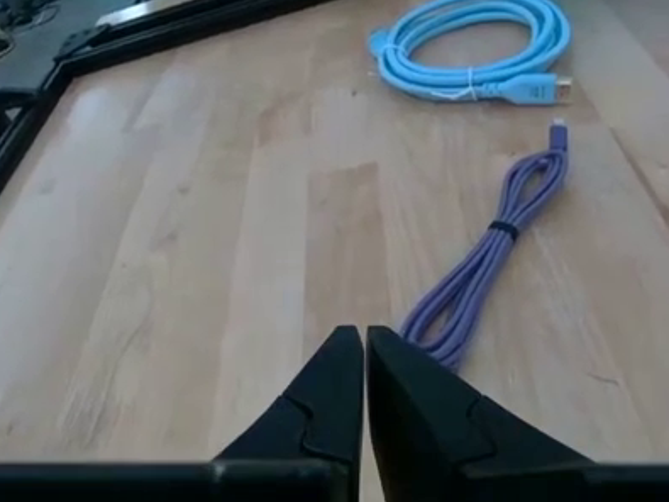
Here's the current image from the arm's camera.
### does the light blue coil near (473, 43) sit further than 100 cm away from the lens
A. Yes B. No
B.

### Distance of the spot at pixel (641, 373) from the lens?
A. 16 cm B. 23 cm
B.

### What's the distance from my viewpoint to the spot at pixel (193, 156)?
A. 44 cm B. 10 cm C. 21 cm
A.

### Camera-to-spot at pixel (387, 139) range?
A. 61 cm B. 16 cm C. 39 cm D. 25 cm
C.

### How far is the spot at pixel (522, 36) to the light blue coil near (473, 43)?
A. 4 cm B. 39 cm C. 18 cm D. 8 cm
A.

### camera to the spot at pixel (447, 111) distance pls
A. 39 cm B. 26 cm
A.

